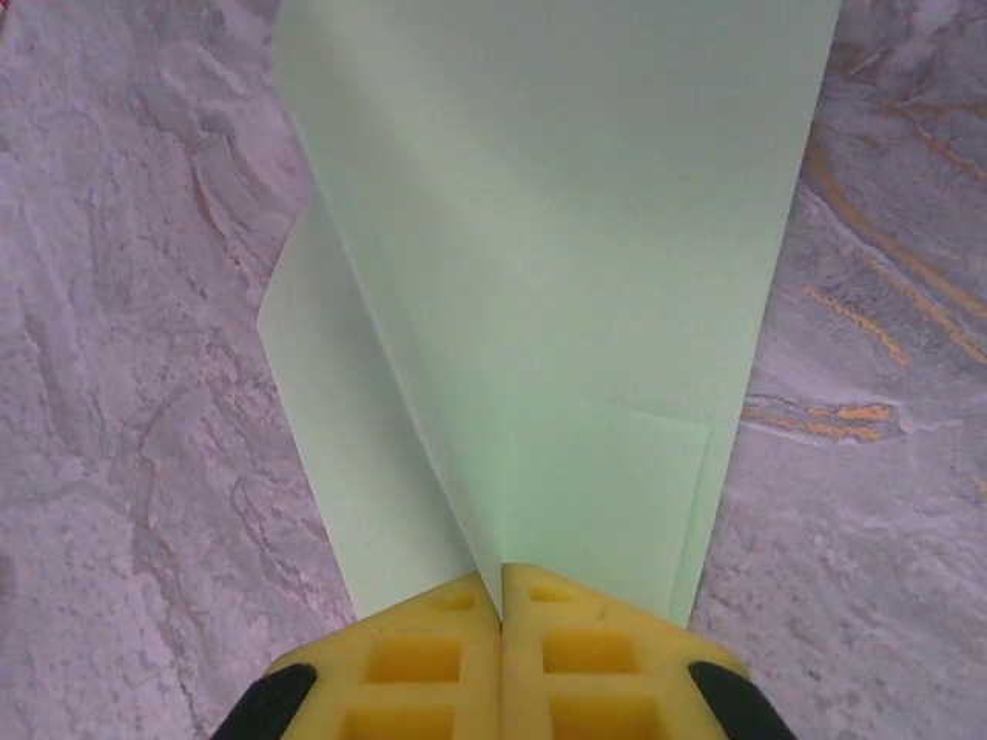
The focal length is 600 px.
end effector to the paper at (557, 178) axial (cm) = 5
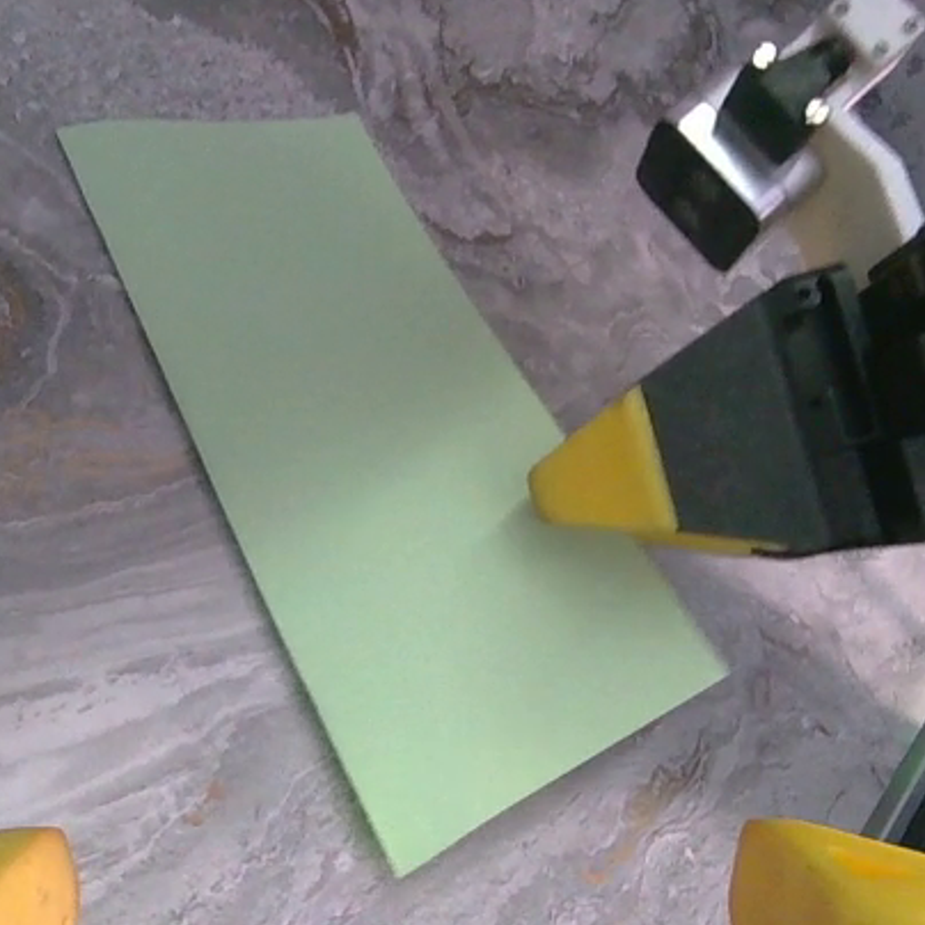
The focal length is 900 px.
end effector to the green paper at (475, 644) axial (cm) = 15
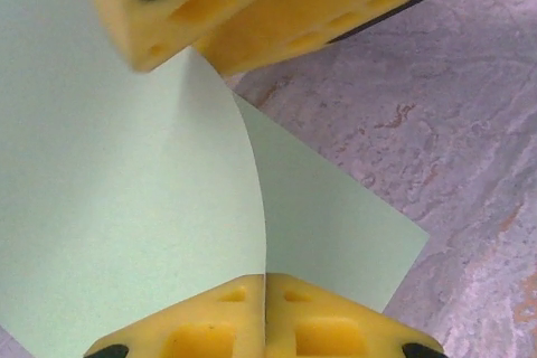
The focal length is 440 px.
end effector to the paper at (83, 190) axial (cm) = 5
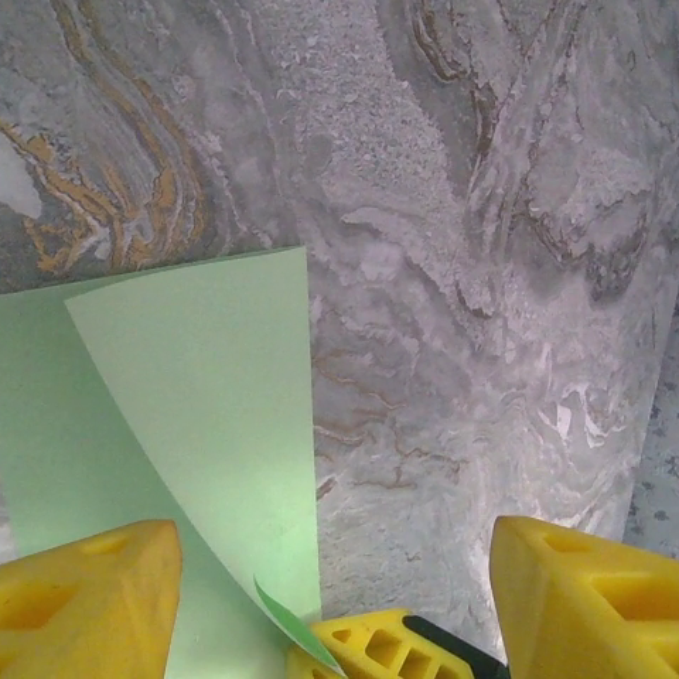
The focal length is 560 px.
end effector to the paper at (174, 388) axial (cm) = 7
